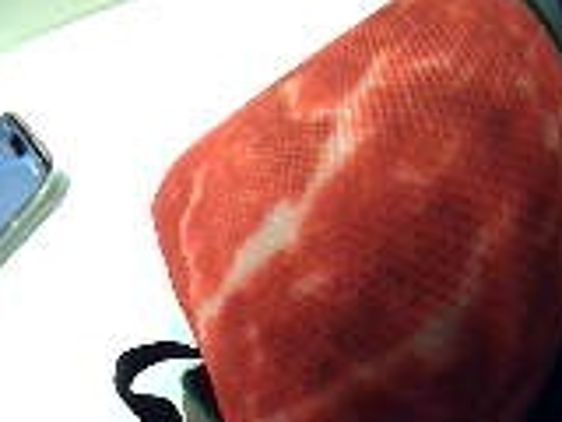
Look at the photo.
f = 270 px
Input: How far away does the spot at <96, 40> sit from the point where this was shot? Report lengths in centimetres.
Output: 11.7 centimeters.
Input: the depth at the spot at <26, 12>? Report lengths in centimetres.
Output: 10.1 centimeters.
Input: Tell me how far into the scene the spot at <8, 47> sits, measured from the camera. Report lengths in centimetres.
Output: 11.7 centimeters.
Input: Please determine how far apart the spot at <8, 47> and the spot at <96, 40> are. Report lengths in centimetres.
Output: 11.0 centimeters.
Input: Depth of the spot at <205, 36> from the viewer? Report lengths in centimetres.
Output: 11.6 centimeters.
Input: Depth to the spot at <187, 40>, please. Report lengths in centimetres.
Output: 11.5 centimeters.
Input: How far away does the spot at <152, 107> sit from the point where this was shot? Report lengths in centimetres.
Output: 10.1 centimeters.
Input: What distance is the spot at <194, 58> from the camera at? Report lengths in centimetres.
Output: 11.1 centimeters.
